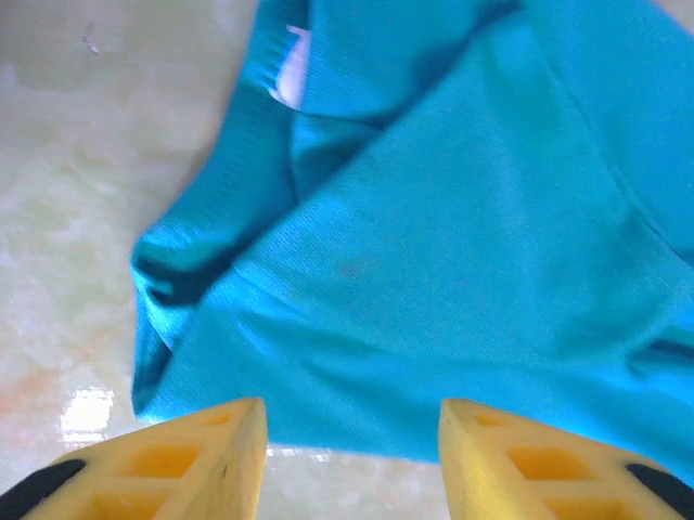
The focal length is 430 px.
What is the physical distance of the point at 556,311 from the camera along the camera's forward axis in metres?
0.193

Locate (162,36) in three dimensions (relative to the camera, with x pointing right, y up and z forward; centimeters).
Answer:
(-6.0, 7.3, 13.8)

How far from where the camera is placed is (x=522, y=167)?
6.93 inches

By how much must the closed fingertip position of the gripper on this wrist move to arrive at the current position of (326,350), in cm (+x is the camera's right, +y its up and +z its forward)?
(-0.9, -0.6, 7.2)

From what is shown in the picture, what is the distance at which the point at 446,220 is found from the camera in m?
0.169

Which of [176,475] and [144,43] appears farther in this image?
[144,43]

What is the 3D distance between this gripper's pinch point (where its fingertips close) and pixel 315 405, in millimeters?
85

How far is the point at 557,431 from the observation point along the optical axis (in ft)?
0.241

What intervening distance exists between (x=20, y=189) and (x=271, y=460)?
0.140 m

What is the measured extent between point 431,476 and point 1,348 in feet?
0.614

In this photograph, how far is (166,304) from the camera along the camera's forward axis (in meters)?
0.148

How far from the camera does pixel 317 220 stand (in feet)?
0.499

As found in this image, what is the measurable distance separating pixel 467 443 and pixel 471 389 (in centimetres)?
12.6

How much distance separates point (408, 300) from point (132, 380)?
0.108m

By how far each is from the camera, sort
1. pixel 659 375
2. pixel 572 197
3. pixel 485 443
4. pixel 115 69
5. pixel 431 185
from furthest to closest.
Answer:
pixel 659 375 > pixel 572 197 > pixel 431 185 > pixel 115 69 > pixel 485 443

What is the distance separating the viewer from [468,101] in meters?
0.164

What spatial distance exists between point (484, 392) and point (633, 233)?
101 mm

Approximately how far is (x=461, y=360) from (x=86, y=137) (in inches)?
6.54

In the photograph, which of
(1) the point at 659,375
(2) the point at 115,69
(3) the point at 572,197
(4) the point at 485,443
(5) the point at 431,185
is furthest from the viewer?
(1) the point at 659,375

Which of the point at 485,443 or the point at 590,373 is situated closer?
the point at 485,443

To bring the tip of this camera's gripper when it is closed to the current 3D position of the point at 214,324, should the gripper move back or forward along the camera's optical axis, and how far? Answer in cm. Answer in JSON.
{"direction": "forward", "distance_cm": 5.9}

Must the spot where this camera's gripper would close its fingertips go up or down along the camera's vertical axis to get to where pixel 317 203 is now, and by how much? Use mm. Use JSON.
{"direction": "up", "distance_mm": 50}

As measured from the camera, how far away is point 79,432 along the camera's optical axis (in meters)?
0.159

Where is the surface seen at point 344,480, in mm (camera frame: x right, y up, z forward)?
(-1, -101, 194)

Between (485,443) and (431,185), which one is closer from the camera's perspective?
(485,443)

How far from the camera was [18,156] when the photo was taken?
135mm

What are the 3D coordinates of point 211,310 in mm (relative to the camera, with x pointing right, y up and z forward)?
(-48, -18, 152)
